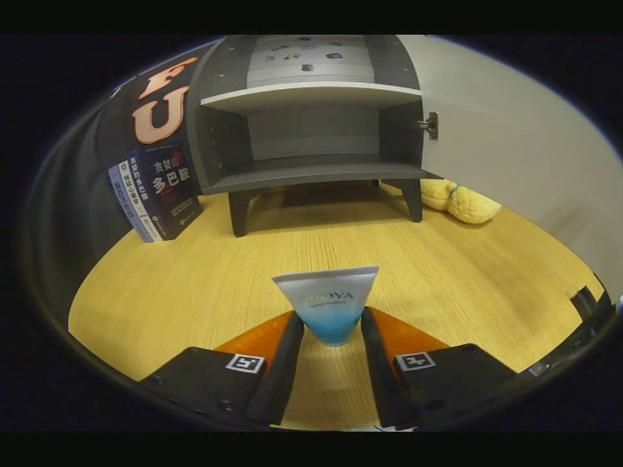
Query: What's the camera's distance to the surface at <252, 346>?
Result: 0.095 m
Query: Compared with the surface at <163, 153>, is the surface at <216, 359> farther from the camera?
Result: no
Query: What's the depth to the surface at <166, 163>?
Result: 0.348 m
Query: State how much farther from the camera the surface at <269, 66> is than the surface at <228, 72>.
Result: 0.093 m
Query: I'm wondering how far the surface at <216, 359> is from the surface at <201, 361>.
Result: 0.008 m
